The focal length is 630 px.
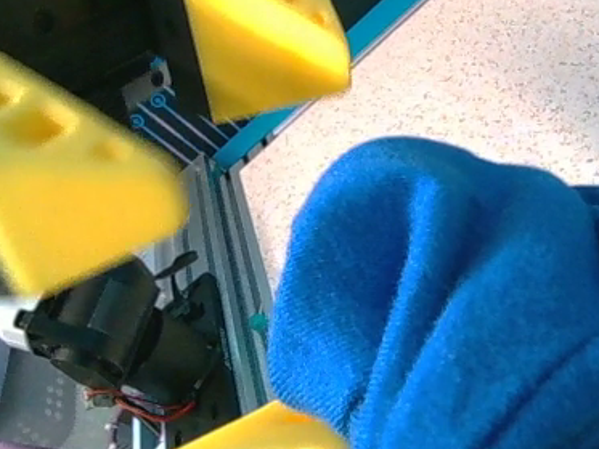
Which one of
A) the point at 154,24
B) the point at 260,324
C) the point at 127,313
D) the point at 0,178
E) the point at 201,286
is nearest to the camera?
the point at 0,178

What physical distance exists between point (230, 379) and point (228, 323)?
57 millimetres

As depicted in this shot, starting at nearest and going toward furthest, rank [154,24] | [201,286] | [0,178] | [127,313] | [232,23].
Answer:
[0,178]
[232,23]
[154,24]
[127,313]
[201,286]

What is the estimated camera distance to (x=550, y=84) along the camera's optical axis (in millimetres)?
443

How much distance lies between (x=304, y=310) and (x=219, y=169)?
27.23 inches

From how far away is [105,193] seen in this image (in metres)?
0.119

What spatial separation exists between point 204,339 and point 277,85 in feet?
1.232

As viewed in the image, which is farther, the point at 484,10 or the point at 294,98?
the point at 484,10

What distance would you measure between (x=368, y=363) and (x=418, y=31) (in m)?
0.580

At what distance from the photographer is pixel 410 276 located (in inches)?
2.70

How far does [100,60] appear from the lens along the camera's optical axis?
194mm

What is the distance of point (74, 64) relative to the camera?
18.7 centimetres

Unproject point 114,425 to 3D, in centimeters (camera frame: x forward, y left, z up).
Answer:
(57.5, 15.9, -17.5)

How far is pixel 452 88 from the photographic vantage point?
51.8 cm

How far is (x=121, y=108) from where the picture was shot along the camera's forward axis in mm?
201

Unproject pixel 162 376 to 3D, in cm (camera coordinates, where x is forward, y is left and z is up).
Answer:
(49.2, 10.2, -11.4)

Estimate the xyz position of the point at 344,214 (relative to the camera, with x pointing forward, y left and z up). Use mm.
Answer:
(74, -5, 1)

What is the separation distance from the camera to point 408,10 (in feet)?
2.158

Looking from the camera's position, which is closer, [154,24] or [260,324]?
[154,24]

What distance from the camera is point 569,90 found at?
426 millimetres

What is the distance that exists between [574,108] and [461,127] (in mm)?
92

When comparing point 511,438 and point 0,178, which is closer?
point 511,438
